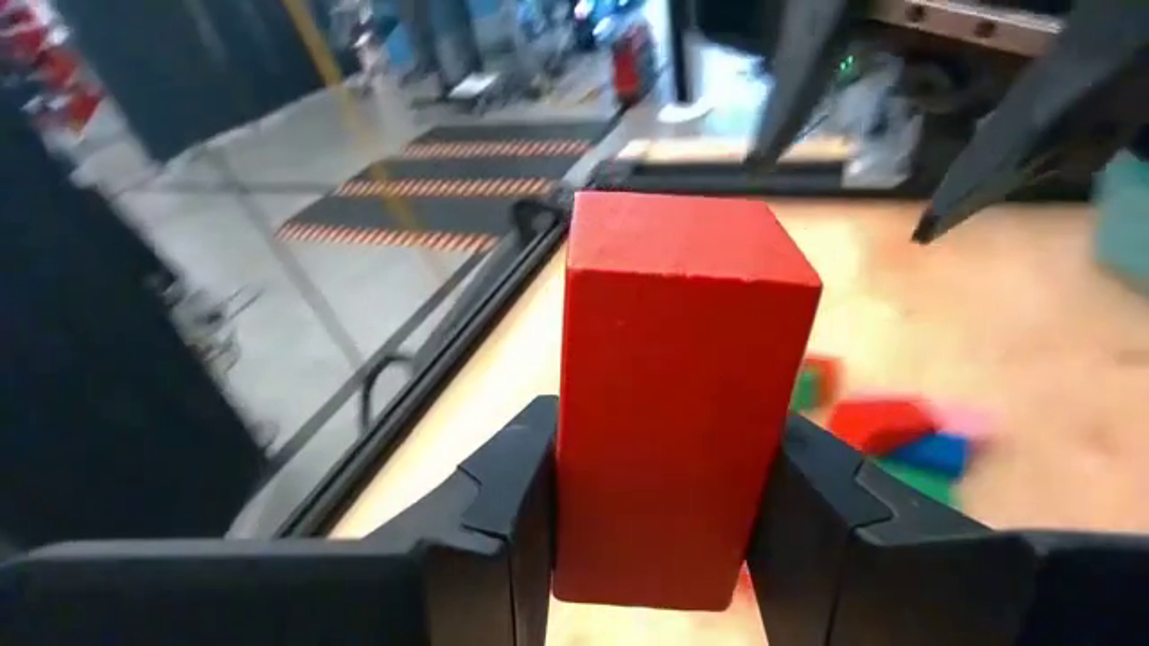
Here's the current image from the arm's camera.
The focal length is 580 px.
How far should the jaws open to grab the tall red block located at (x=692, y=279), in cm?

2.9 cm

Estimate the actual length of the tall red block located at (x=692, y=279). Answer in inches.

2.5 in

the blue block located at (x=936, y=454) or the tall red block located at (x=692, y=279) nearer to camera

the tall red block

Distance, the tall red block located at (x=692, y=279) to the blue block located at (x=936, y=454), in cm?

33.5 cm

